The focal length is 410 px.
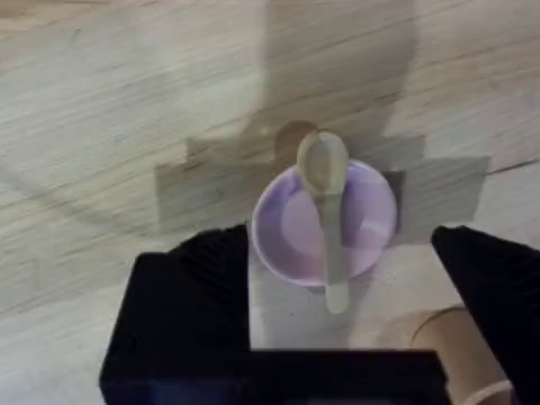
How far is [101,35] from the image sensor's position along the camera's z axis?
0.178 metres

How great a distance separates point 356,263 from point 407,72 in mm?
106

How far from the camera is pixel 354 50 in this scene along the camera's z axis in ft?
0.642

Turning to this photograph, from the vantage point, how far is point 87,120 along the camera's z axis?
193mm

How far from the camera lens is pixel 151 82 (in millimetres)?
189

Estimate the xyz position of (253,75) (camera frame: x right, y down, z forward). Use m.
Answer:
(-0.008, -0.060, 0.195)

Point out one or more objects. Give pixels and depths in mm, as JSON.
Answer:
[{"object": "wooden spoon", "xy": [325, 203], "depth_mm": 211}, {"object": "pink plate", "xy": [285, 243], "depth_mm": 232}]

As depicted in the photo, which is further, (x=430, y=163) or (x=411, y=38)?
(x=430, y=163)

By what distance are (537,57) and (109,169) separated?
0.720 ft

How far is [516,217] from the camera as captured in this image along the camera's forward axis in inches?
9.86

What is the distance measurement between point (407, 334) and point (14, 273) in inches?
9.83

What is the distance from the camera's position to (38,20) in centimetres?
17.2

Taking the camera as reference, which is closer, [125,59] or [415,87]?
[125,59]

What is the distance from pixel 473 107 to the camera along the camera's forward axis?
0.216 meters

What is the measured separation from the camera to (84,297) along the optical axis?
0.237 m

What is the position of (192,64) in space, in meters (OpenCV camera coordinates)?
(-0.036, -0.064, 0.188)

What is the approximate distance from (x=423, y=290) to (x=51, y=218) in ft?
0.742

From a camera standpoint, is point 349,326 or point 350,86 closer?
point 350,86
